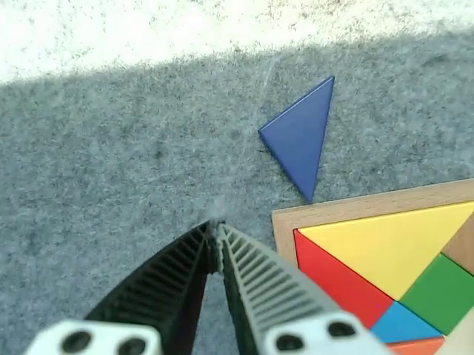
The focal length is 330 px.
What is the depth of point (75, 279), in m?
0.203
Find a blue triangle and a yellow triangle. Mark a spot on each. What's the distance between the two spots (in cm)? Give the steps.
Blue triangle: pixel (293, 134), depth ≈ 18.2 cm
Yellow triangle: pixel (389, 249), depth ≈ 17.9 cm
Gap in the image plane ≈ 8.0 cm
Depth gap = 18.2 - 17.9 = 0.3 cm
Total distance = √(gap in the image plane² + depth gap²) = √(8.0² + 0.3²) = 8.0 cm
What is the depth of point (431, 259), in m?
0.178
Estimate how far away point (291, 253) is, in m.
0.185
